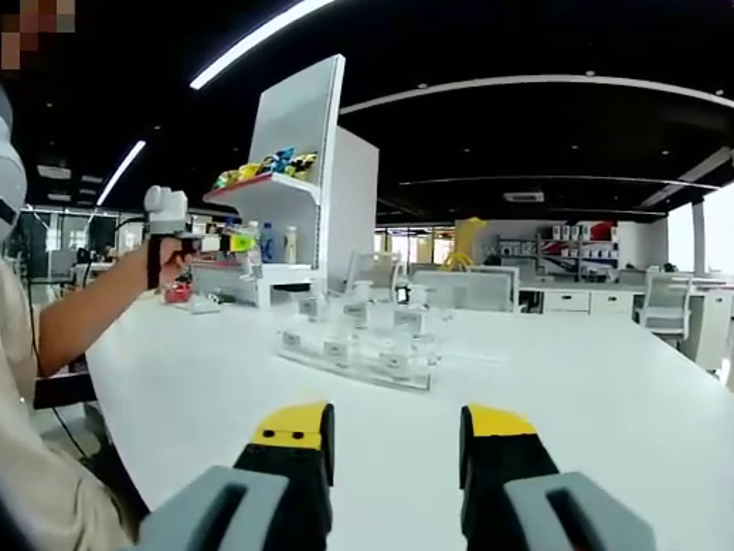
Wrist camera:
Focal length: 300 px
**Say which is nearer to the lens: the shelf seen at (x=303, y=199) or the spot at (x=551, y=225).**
The shelf seen at (x=303, y=199).

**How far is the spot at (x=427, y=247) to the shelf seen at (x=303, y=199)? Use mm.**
About 4112 mm.

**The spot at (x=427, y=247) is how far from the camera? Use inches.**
About 206.1 in.

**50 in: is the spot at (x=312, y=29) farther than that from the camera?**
Yes.

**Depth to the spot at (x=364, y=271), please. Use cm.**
About 233.3 cm.

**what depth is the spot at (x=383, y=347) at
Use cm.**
About 49.1 cm.

